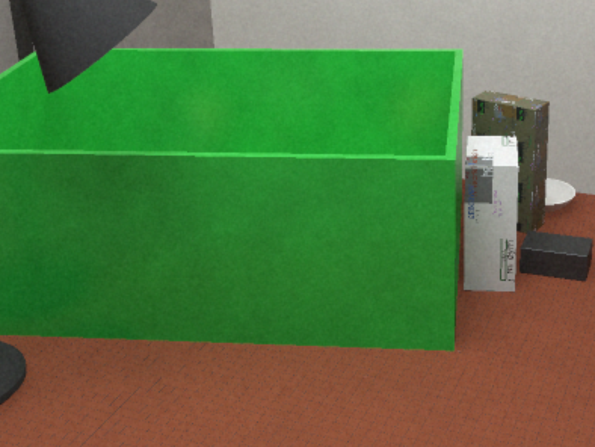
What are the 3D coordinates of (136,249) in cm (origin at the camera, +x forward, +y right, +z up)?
(107.0, -17.0, -2.7)

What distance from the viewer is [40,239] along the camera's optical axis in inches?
42.69

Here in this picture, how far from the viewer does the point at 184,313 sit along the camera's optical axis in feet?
3.590

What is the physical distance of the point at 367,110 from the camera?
136.8 cm

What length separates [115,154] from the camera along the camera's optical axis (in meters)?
1.025

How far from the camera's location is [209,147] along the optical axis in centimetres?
143.5

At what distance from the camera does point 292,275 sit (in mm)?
1051

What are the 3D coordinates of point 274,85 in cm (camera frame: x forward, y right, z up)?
(137.6, -3.3, 19.3)

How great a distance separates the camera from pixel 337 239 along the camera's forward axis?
102.3cm

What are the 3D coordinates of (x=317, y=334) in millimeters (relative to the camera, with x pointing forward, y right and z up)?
(1077, 22, -119)

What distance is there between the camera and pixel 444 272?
1018 mm

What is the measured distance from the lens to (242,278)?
3.487 feet
